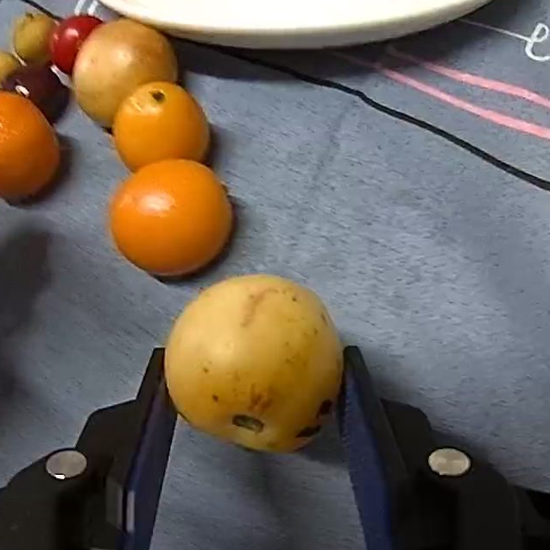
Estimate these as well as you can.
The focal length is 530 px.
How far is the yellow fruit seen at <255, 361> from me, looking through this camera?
97 millimetres
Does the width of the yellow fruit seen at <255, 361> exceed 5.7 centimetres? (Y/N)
N
